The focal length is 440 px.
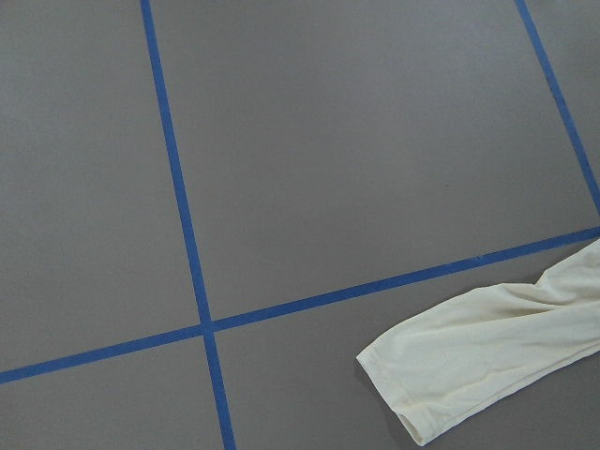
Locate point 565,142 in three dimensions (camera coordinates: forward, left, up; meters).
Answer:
(0.443, -0.270, 0.086)

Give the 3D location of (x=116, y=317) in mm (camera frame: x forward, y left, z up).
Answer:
(400, 169, -83)

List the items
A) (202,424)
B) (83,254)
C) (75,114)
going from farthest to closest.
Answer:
(75,114) > (83,254) > (202,424)

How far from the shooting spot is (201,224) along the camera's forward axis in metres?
0.420

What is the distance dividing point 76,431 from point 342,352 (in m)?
0.244

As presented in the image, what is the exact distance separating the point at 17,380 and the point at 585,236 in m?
0.547

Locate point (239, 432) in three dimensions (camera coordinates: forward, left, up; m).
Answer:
(0.382, 0.053, -0.180)

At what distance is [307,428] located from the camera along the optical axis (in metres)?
0.383

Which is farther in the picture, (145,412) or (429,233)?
(429,233)

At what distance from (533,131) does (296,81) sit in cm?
24.8

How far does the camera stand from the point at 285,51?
1.509 ft

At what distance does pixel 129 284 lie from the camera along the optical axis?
407mm

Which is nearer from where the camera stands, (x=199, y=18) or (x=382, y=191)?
(x=382, y=191)

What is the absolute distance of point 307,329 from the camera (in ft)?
1.315

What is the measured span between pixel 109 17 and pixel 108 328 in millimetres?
326

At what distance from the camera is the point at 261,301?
1.330 ft

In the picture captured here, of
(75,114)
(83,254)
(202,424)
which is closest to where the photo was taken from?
(202,424)

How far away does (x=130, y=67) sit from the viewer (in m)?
0.453

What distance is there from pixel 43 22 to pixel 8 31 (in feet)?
0.122

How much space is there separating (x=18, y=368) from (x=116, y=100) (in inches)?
10.66

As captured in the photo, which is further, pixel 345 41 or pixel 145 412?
pixel 345 41

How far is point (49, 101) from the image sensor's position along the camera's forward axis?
17.47 inches

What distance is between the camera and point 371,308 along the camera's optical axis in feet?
1.330
